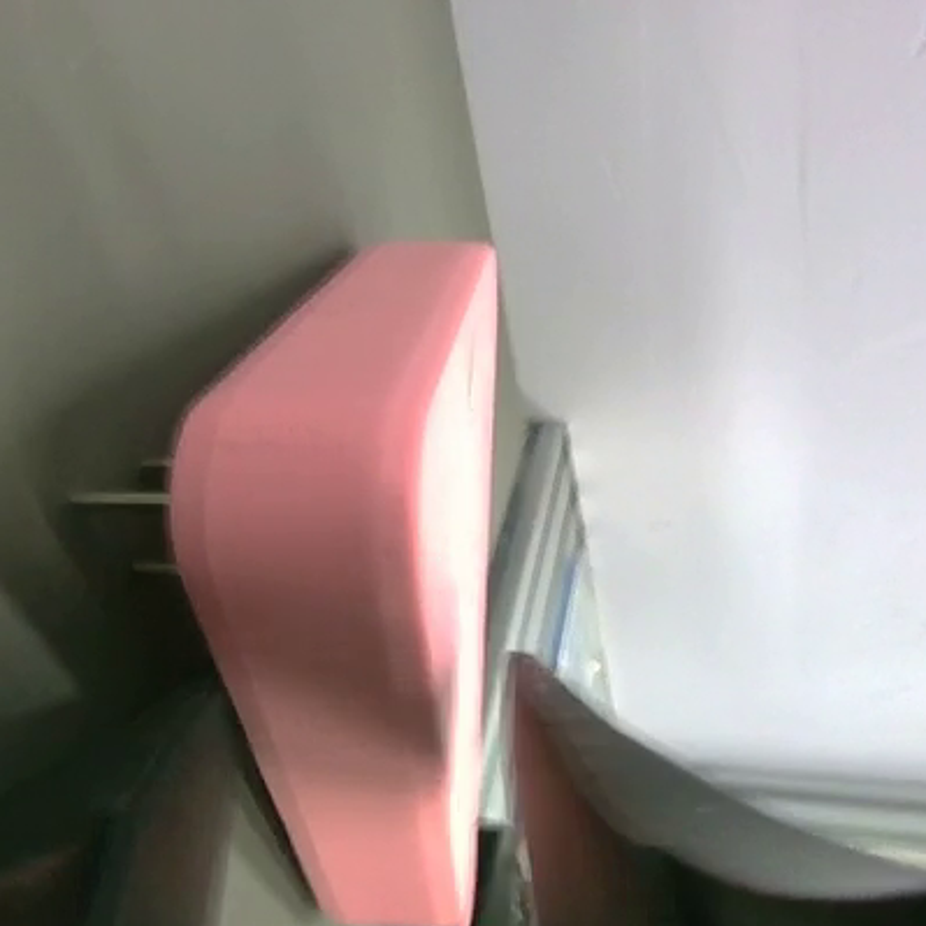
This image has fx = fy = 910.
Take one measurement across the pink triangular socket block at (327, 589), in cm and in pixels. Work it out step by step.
True size: about 12.3 cm
Edges: (317, 896), (338, 272)
Apparent size = sqrt((338 - 317)^2 + (896 - 272)^2) = 624 px
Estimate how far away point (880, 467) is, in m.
0.419
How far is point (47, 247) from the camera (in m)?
0.120
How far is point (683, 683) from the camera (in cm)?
56.2
